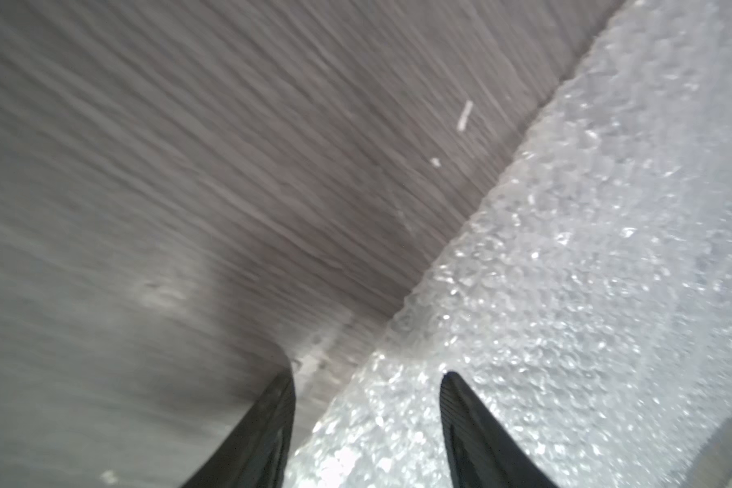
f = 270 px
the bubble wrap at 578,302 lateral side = right
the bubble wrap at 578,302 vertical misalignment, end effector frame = up 0.6cm
